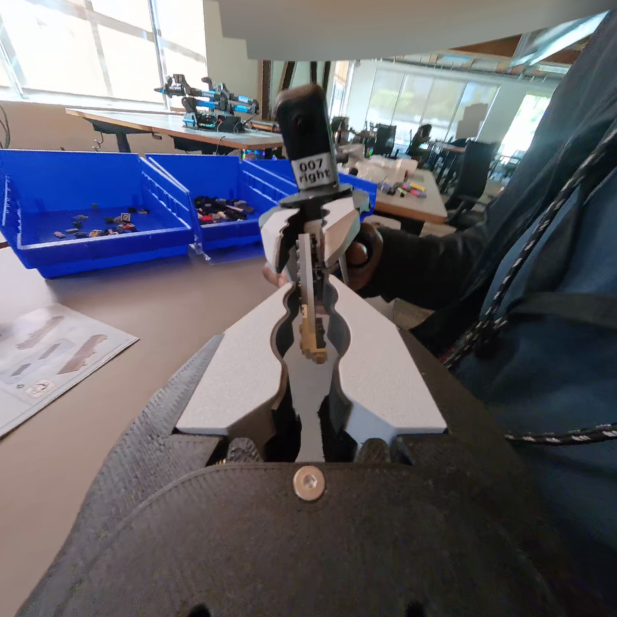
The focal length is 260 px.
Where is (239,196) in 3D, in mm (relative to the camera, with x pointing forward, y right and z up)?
(696, -184, 302)

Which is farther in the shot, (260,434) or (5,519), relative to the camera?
(5,519)

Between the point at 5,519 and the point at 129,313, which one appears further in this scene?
the point at 129,313

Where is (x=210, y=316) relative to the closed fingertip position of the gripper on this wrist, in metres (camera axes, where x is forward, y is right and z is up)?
(0.182, -0.127, -0.027)

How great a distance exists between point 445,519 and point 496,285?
21.6 cm

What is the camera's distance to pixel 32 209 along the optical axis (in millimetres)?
480

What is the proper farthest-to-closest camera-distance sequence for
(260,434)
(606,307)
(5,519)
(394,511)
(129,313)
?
(129,313)
(5,519)
(606,307)
(260,434)
(394,511)

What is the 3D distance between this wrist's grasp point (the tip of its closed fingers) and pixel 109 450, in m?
0.204

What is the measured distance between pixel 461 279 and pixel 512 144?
6.628m

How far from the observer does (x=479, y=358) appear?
209 millimetres

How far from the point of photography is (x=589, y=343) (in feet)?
0.437

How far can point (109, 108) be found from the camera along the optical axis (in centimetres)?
256.0

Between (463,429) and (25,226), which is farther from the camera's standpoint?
(25,226)

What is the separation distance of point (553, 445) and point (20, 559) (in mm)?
295

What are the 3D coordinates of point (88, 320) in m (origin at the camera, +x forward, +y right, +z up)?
(0.300, -0.255, -0.014)

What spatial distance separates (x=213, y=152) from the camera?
1.953m

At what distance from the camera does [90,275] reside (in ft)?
1.205

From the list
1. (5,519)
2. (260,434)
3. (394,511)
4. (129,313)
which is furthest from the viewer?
(129,313)

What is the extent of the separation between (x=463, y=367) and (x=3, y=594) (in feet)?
1.081

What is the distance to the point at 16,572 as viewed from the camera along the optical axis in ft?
0.478

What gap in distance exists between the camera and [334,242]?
0.525ft

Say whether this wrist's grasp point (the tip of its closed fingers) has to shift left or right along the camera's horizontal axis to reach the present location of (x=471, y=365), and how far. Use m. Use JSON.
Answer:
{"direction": "right", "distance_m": 0.137}

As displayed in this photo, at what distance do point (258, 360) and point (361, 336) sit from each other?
0.037 m

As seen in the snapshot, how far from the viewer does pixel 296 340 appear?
32.2 centimetres

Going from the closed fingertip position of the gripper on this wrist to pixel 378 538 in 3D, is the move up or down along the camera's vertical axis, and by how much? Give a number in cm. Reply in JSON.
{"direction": "down", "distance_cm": 5.5}

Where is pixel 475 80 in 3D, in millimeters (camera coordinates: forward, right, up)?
(4932, 3187, 4350)

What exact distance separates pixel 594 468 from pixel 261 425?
0.498 feet
